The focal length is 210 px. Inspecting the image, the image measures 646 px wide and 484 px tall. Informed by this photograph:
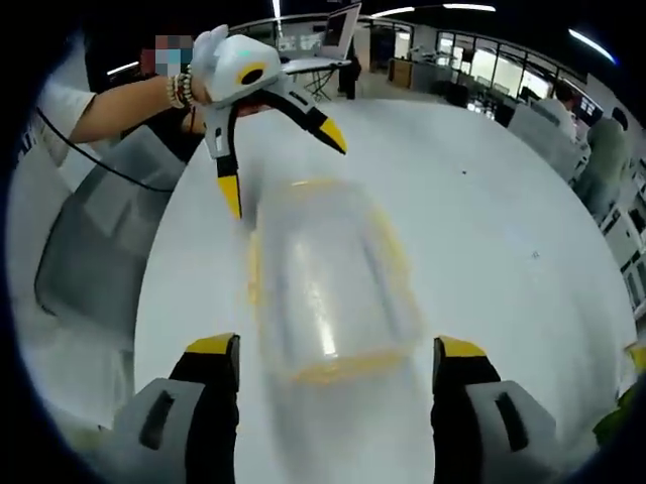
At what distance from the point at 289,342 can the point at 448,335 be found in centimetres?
16.0

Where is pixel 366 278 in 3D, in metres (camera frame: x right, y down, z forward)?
(0.039, 0.035, 0.226)

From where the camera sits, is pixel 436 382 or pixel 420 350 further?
pixel 420 350

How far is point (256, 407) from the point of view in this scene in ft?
0.480

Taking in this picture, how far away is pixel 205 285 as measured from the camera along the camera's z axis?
22.5 centimetres

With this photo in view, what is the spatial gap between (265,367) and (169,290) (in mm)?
170

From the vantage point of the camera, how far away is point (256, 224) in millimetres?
280

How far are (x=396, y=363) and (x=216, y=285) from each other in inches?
8.37

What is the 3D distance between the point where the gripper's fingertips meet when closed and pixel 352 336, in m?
0.069

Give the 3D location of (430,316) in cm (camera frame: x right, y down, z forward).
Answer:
(10.2, 7.2, 19.5)

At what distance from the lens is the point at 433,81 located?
10.920 ft

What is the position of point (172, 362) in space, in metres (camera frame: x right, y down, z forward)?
(-0.179, 0.132, 0.164)

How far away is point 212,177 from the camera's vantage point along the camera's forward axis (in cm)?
36.5

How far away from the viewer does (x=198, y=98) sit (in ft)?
0.528

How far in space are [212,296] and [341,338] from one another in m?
0.153

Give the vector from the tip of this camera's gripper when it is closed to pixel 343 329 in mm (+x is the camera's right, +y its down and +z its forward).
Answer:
(1, 25, 67)

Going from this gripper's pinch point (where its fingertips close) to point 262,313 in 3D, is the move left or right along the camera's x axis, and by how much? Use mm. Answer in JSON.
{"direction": "left", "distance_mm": 81}

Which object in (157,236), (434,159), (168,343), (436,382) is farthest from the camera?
(434,159)

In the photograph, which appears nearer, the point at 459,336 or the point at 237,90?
the point at 237,90

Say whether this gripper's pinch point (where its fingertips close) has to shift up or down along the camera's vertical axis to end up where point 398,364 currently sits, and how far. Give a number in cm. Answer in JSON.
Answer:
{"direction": "down", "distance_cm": 5.5}

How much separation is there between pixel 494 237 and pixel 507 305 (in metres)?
0.108

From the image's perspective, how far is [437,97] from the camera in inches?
134.12

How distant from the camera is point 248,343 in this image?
0.186m

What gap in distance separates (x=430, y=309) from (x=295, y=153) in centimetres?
35.8

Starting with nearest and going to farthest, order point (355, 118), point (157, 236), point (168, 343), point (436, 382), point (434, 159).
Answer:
point (436, 382) → point (168, 343) → point (157, 236) → point (434, 159) → point (355, 118)

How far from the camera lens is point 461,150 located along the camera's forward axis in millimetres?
408

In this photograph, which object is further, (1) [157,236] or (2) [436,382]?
(1) [157,236]
